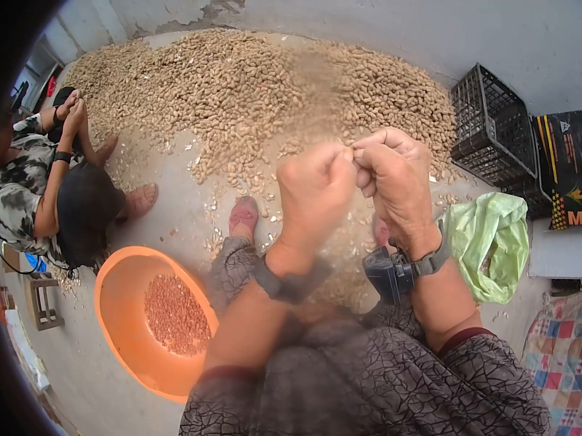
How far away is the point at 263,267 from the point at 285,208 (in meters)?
0.065

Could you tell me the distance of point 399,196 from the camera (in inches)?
6.78

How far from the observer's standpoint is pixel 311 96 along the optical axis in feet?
2.343

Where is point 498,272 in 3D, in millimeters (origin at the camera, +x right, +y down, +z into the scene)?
(762, 206, 545)

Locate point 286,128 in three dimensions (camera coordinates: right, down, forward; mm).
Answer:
(-22, -318, 751)

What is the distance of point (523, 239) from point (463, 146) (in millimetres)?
430

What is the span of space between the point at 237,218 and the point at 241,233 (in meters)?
0.054

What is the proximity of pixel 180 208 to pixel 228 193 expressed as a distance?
186mm

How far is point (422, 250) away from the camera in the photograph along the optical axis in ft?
0.636

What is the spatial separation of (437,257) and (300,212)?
5.96 inches

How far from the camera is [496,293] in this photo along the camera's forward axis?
1.507 feet

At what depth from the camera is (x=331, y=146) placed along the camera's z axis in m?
0.198

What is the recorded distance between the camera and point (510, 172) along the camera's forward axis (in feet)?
1.847

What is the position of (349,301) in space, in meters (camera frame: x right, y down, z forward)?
(0.176, 0.264, 0.648)

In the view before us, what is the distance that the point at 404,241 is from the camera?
19.7cm

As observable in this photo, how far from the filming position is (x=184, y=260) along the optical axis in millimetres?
715

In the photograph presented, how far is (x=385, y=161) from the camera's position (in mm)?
172
